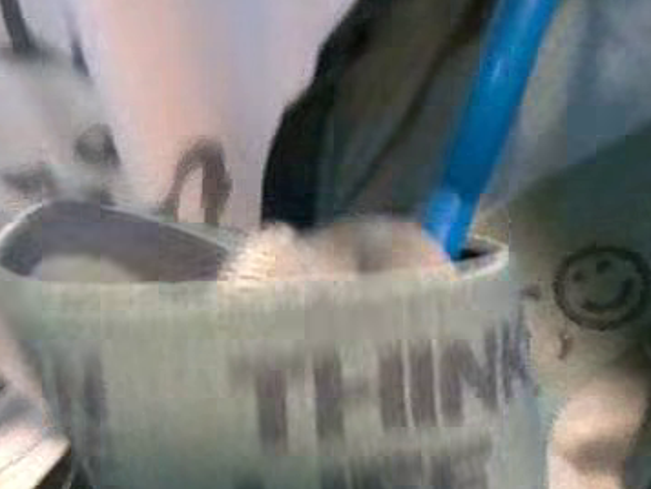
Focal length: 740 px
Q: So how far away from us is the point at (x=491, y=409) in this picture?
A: Roughly 6.4 centimeters from the viewpoint.
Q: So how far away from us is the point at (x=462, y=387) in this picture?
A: Roughly 6.2 centimeters from the viewpoint.
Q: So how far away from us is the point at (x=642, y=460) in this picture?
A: Roughly 10.9 centimeters from the viewpoint.
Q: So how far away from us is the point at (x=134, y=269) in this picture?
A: Roughly 7.0 centimeters from the viewpoint.
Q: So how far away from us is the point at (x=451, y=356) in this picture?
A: Roughly 6.1 centimeters from the viewpoint.
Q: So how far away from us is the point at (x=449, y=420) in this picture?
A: Roughly 6.2 centimeters from the viewpoint.
